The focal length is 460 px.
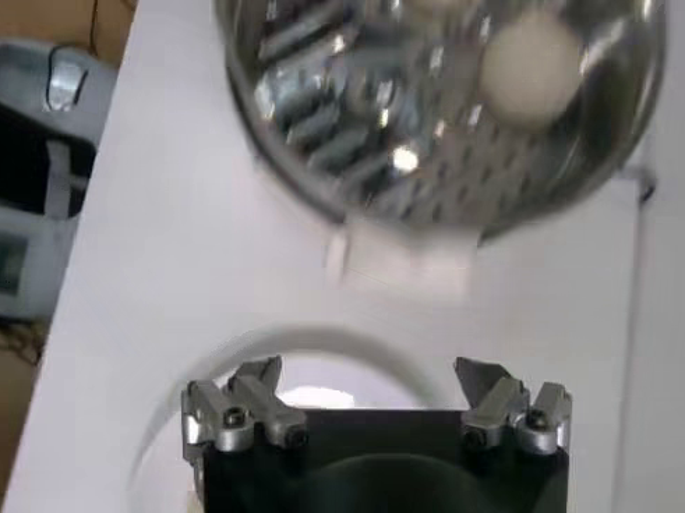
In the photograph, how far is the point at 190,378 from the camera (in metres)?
0.439

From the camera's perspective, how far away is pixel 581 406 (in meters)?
0.489

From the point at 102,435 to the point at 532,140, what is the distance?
1.492ft

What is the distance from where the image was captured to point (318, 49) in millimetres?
340

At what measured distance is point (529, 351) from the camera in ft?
1.603

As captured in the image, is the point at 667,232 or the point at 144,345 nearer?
the point at 144,345

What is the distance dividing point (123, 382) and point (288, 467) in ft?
1.175

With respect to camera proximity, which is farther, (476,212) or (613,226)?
(613,226)

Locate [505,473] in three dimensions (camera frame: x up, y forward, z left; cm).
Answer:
(-6.3, 13.1, -4.7)

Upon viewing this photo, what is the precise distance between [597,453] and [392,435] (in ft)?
1.490

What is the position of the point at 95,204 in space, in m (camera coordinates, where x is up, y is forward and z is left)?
(0.051, 0.447, 0.241)

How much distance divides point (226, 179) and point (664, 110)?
0.509m

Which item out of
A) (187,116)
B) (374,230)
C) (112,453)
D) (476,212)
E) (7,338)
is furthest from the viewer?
(7,338)

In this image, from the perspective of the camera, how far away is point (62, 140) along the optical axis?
0.900m

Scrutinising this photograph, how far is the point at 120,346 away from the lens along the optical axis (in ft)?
1.423

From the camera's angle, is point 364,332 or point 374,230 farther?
point 364,332

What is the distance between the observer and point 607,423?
0.491m

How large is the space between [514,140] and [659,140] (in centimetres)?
29.9

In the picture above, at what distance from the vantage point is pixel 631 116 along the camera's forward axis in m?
0.284

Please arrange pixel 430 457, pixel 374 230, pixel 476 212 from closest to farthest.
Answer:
pixel 430 457 < pixel 374 230 < pixel 476 212

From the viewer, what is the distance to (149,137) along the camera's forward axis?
1.516 ft

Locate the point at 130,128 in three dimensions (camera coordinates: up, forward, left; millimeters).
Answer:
(128, 460, 213)

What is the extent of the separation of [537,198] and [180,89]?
14.38 inches
